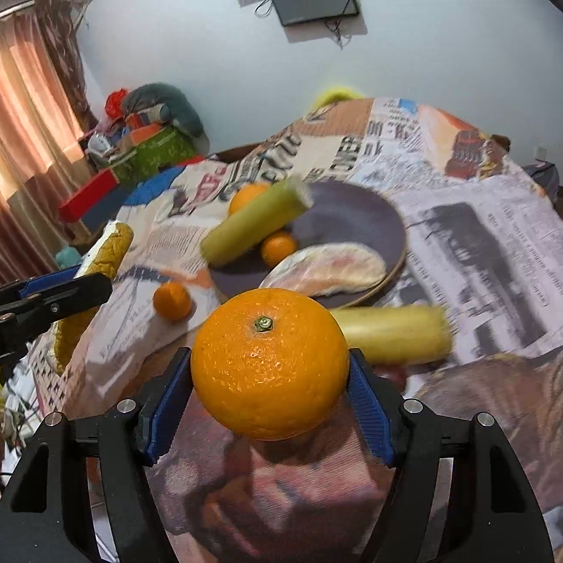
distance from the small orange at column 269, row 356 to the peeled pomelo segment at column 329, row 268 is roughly 5.2 in
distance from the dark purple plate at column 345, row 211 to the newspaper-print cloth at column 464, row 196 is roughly 6.1 in
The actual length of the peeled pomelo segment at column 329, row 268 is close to 3.6 in.
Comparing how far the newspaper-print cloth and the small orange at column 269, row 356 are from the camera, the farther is the newspaper-print cloth.
